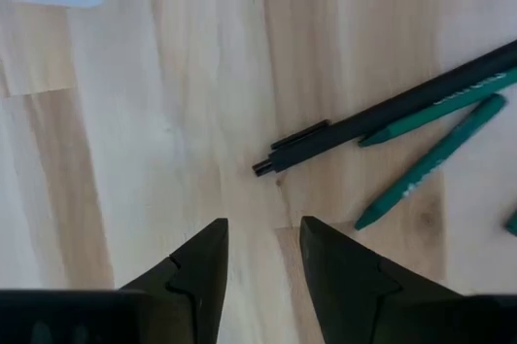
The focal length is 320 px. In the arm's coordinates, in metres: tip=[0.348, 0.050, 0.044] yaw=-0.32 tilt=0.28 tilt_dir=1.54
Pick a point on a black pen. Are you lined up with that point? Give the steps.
Black pen: at (391, 101)
Going straight down, the gripper lands at: (266, 208)
Offset right in the picture ~ 0.058 m
Offset up in the picture ~ 0.052 m
Picture right, in the arm's axes = (cos(yaw), sin(yaw)) = (cos(-0.32), sin(-0.32)) = (0.949, -0.315)
Picture up, in the arm's axes = (-sin(yaw), cos(yaw)) = (0.315, 0.949)
Move = offset right * picture right + offset up * picture up = 0.058 * (0.949, -0.315) + 0.052 * (0.315, 0.949) = (0.071, 0.031) m
New position = tip + move = (0.348, 0.050) + (0.071, 0.031) = (0.419, 0.081) m
Distance to move = sqrt(0.071**2 + 0.031**2) = 0.077 m
Lined up (within 0.02 m)? 0.077 >= 0.02, so no
